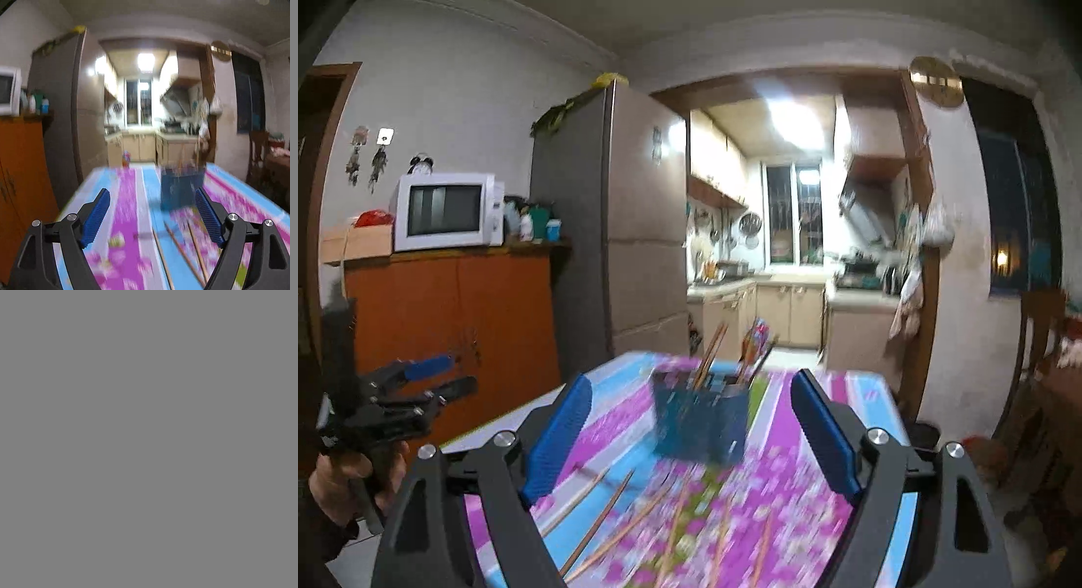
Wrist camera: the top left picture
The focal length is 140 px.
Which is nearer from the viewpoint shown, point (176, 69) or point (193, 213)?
point (193, 213)

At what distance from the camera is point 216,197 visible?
451 mm

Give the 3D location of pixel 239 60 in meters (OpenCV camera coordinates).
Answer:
(1.463, -1.382, 1.483)

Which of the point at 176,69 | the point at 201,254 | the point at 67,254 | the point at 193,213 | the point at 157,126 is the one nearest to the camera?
the point at 67,254

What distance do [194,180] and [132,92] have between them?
3.662m

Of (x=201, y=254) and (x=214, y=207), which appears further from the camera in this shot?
(x=201, y=254)

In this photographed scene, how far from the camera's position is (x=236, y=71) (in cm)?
149.6

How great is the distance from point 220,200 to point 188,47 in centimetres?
189.2

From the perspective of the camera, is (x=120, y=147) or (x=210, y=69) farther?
(x=120, y=147)

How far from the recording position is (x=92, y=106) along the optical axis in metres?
1.061

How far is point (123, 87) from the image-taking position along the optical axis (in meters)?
3.543

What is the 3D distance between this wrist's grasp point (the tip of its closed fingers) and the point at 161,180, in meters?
0.280

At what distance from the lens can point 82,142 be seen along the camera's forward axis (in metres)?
0.913

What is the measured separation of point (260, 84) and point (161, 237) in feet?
8.767

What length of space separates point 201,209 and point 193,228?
0.295m

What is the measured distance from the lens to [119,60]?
244.5 cm

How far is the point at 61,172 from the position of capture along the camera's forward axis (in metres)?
0.886

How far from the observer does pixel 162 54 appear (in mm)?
2210

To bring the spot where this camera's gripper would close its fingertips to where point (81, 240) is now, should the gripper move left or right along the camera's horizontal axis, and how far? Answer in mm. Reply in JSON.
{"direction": "left", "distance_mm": 42}

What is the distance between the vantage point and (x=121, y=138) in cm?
315.3

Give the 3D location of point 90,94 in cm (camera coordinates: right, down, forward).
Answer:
(-44.8, -41.9, 101.9)

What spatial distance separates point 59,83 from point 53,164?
0.607m

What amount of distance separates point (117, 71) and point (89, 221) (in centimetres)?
361.2

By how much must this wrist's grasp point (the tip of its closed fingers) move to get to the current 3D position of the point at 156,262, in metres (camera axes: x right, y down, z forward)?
(0.015, 0.208, 0.085)

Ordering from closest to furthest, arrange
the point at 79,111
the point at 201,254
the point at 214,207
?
the point at 214,207 → the point at 201,254 → the point at 79,111

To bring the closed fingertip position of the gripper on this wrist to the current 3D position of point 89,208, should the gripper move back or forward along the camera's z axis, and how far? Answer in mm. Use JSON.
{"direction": "back", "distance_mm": 46}

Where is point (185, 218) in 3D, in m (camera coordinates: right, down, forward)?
(0.120, 0.220, 0.362)
